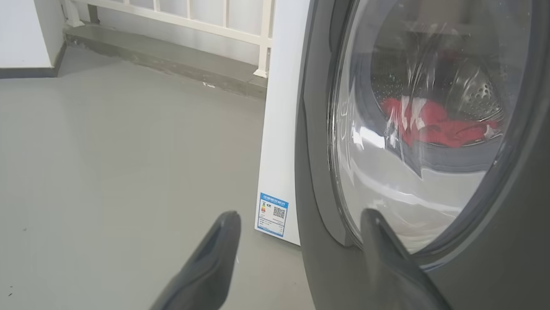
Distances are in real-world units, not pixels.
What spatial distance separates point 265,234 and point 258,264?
0.296ft

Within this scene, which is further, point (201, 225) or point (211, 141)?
point (211, 141)

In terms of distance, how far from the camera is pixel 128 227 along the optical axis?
0.734 meters

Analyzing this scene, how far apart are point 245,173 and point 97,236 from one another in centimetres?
40.4

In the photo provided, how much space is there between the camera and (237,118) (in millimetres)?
1188

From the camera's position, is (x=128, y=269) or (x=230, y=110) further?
(x=230, y=110)

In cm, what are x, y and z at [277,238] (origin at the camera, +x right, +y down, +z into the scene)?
(0.6, 20.6, 74.3)

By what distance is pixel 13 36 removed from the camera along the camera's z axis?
1202 millimetres

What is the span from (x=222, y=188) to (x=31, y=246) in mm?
438

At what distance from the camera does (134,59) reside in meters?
1.468

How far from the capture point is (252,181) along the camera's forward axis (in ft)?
2.930

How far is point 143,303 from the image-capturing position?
579 millimetres

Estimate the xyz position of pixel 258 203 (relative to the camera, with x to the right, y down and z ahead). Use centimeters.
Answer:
(-3.7, 10.9, 68.1)

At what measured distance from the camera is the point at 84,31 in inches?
60.35

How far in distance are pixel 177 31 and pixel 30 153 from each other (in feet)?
2.692

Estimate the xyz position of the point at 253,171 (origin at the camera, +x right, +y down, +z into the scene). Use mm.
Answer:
(-65, 50, 926)

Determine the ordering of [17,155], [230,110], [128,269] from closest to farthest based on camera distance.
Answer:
[128,269]
[17,155]
[230,110]

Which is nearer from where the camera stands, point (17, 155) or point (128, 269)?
point (128, 269)

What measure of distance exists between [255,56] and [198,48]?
0.951 feet

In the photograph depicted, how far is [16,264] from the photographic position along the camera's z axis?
63.0 cm

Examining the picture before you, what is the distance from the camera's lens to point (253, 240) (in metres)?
0.736

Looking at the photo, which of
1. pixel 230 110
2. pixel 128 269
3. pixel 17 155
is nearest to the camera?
pixel 128 269

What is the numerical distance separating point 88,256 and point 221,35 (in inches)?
39.46
